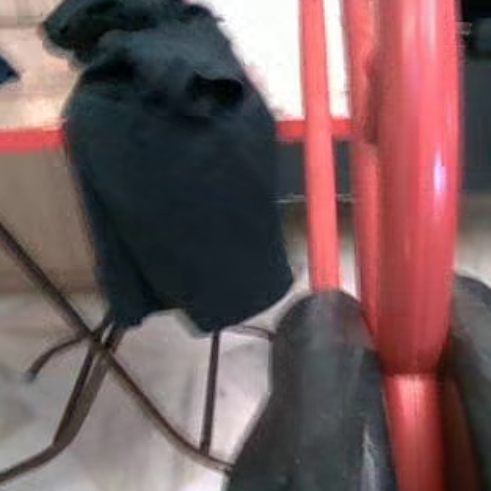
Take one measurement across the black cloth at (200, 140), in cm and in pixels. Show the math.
Physical span ≈ 16.6 cm
Opposite edges: (74, 166), (274, 125)
Apparent span = √((274 - 74)² + (166 - 125)²) = 204 px
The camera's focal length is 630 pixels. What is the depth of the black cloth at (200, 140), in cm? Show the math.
Depth = focal length × physical span / apparent span = 630 × 16.6 / 204 = 51.3 cm
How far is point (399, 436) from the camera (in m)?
0.072
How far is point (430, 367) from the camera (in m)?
0.075
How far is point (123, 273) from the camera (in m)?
0.559
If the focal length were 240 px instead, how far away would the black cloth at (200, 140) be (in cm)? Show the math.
Depth = focal length × physical span / apparent span = 240 × 16.6 / 204 = 19.5 cm
